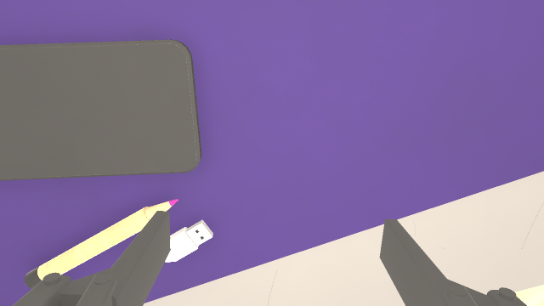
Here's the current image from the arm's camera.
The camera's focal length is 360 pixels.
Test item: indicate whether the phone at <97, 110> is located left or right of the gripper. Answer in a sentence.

The phone at <97, 110> is positioned to the gripper's left.

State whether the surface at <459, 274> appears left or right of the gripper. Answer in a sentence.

Relative to my fingers, the surface at <459, 274> is on my right.

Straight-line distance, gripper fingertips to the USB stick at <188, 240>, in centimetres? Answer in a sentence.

The USB stick at <188, 240> sits 7.9 cm from the gripper's fingertips.

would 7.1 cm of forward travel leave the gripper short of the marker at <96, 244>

no

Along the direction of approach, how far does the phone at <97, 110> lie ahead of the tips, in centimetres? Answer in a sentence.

Only counting the approach direction, the phone at <97, 110> is forward of the fingertip plane by 4.4 cm.

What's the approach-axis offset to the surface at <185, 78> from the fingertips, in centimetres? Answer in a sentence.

Depth-wise, along the approach, the surface at <185, 78> lies in front of the fingers by 4.5 cm.

